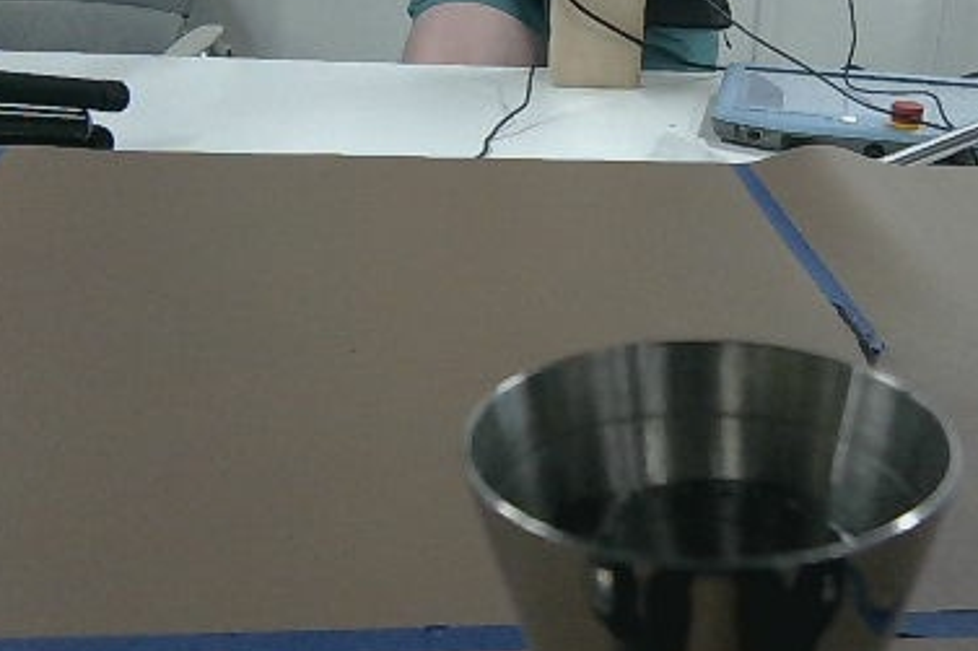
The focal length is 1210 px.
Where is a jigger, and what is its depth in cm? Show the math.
Position in the image: (704, 641)
Opposite edges: (507, 584), (909, 584)
Size in the image = 909 - 507 = 402 px
Physical size: about 5.7 cm
Depth = focal length * physical size / size in the image = 1210 * 5.7 / 402 = 17.2 cm
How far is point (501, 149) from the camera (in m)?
1.055
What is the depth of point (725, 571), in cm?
15.5
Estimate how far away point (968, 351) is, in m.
0.470
